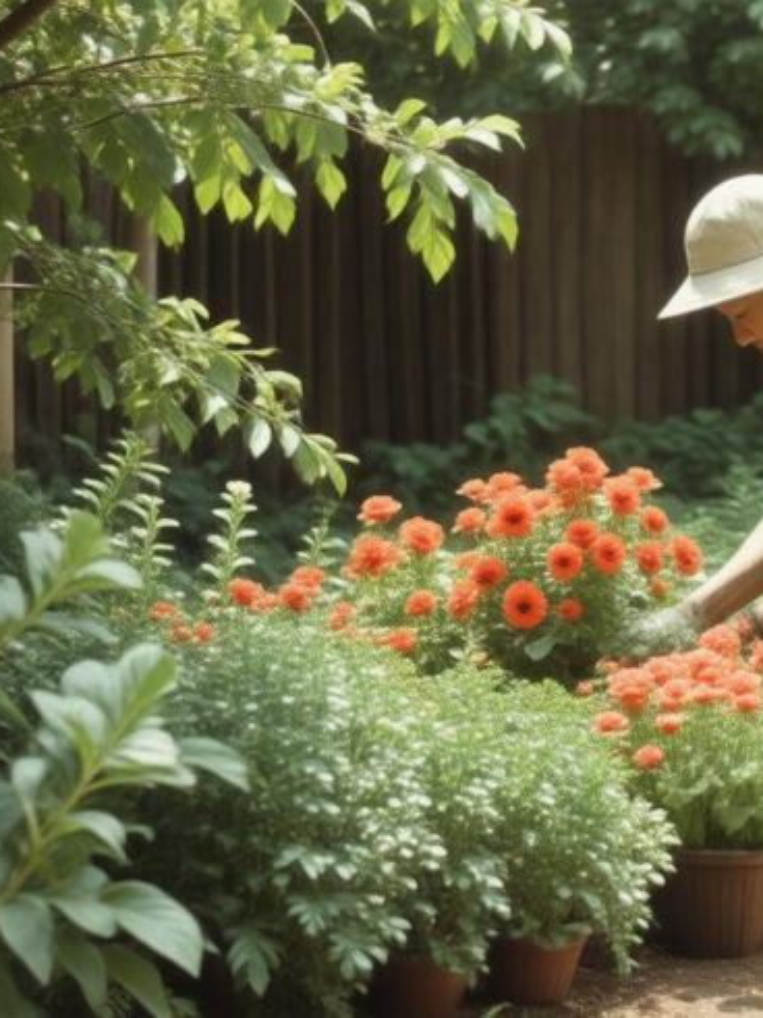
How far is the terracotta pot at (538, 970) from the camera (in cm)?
435.2
